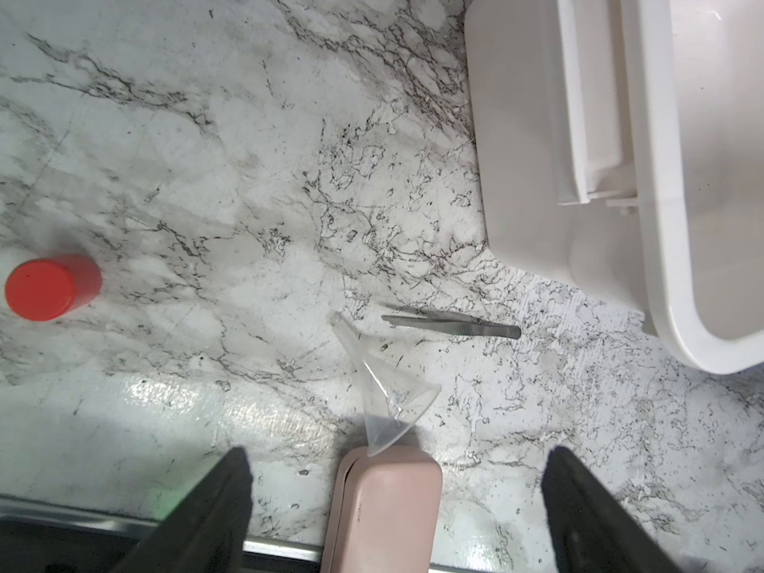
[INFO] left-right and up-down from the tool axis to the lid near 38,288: Left: 17.4 centimeters / down: 2.1 centimeters
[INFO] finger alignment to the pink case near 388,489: Left: 0.2 centimeters / down: 16.4 centimeters
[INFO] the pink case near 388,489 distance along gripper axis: 10.6 centimeters
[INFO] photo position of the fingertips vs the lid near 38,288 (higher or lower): Lower
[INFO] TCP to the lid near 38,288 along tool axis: 10.9 centimeters
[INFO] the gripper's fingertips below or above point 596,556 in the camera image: Above
